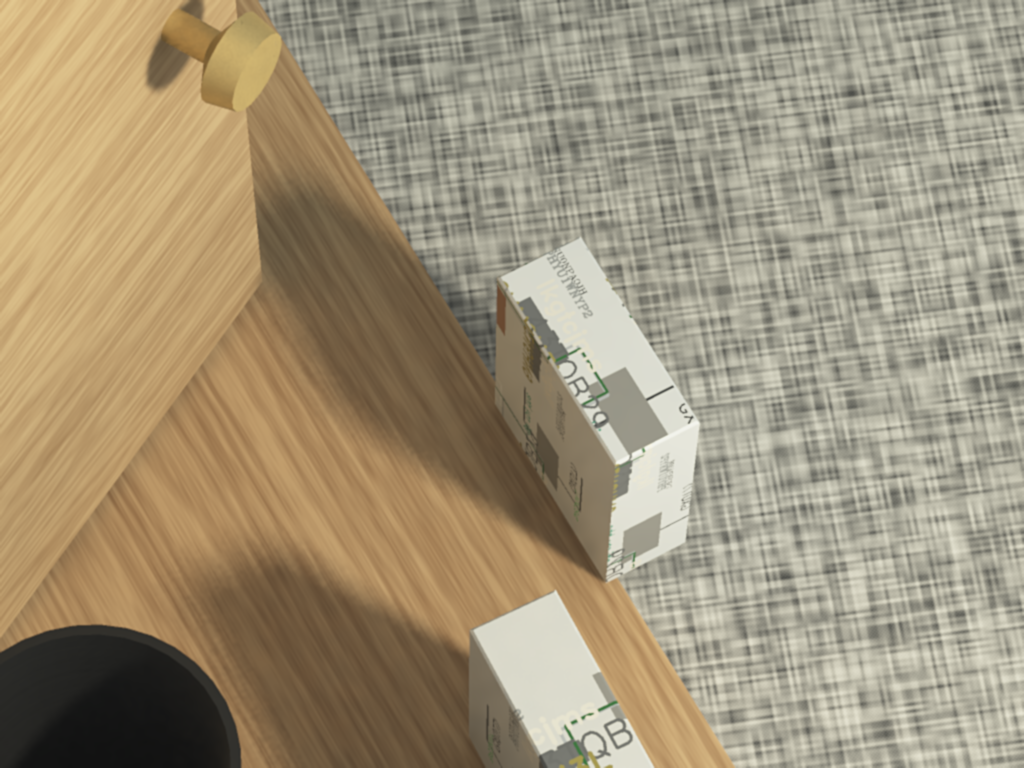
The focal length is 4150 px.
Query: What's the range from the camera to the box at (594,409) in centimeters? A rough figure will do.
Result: approx. 121 cm
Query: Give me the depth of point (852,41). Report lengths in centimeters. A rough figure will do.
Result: approx. 137 cm
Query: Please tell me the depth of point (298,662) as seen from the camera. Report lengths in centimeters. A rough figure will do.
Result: approx. 127 cm
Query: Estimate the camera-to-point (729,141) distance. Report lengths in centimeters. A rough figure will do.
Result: approx. 135 cm
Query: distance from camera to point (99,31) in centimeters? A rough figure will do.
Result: approx. 108 cm
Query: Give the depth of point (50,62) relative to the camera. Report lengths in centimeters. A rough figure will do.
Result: approx. 106 cm
